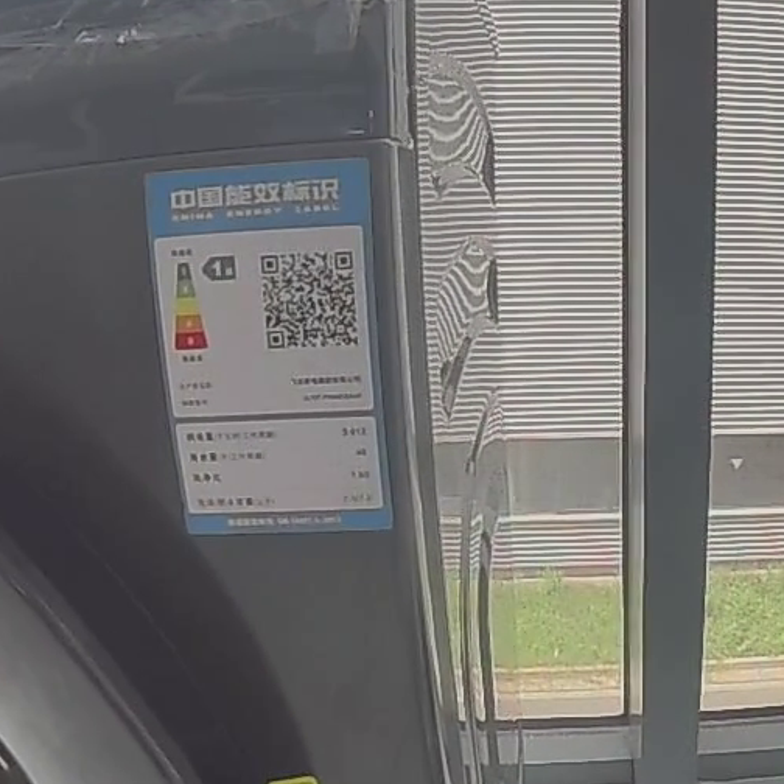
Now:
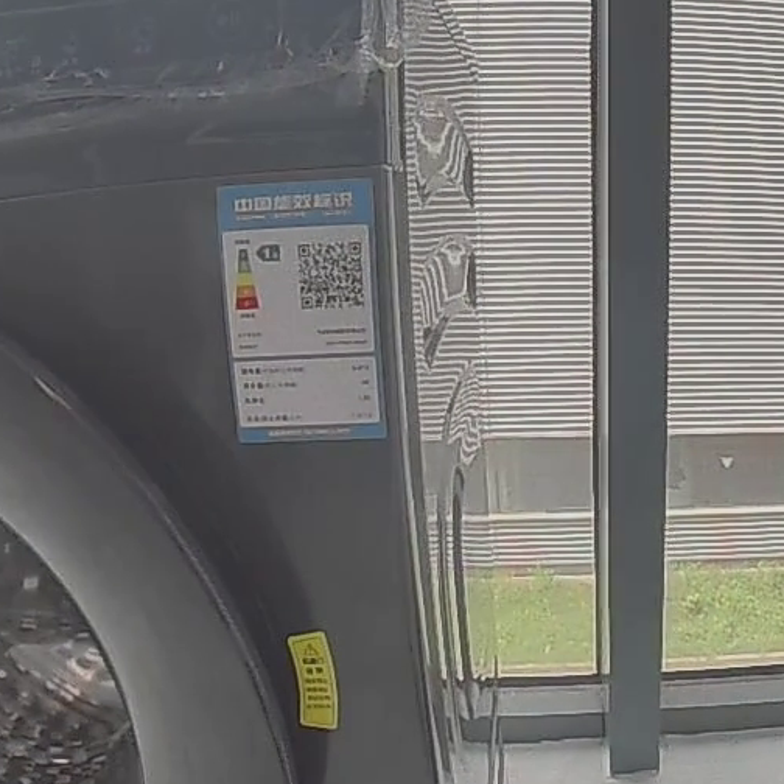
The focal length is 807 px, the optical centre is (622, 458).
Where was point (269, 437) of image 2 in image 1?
[229, 528]
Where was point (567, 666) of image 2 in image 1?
[592, 691]
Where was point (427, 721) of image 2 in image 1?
out of view
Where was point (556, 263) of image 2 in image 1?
[582, 258]
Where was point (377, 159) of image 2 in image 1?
[373, 129]
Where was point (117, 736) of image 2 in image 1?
out of view
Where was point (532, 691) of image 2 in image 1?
[560, 734]
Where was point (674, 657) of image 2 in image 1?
[705, 686]
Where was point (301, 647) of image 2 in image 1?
out of view
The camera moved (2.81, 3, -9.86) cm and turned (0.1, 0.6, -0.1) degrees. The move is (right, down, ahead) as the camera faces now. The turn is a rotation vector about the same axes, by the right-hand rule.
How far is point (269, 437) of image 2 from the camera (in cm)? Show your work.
In image 1: (229, 528)
Lens distortion: too large to triangulate
Depth by eye ≈ 33.1 cm
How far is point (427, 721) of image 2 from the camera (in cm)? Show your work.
In image 1: out of view, so can't triangulate
Depth by eye ≈ 38.3 cm
